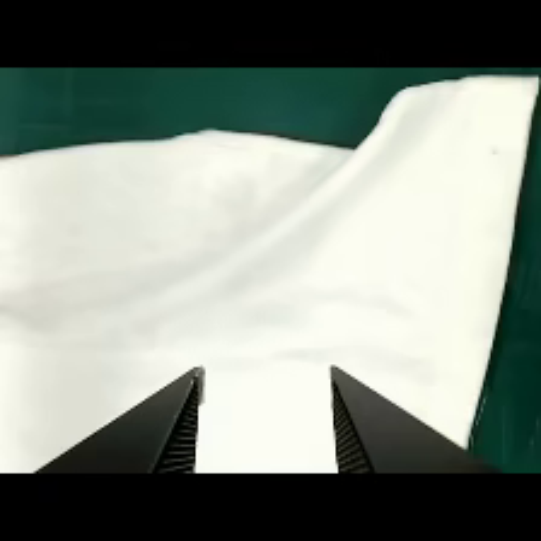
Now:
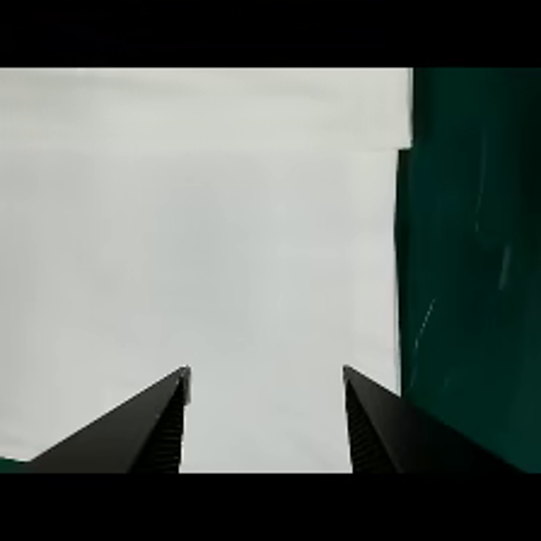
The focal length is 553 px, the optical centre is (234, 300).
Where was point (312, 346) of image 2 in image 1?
out of view
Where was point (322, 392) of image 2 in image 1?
out of view
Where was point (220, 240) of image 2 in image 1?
out of view
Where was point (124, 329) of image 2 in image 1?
out of view
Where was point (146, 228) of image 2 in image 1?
out of view
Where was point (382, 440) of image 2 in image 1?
on the gripper
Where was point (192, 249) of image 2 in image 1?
out of view
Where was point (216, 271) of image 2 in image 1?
out of view
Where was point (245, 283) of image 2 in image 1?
out of view
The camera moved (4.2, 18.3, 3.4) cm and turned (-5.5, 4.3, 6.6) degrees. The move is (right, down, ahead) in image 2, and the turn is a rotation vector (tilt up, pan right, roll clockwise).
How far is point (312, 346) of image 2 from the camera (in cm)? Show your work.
In image 1: out of view, so can't triangulate
Depth by eye ≈ 32.9 cm
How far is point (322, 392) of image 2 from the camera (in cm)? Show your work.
In image 1: out of view, so can't triangulate
Depth by eye ≈ 33.4 cm
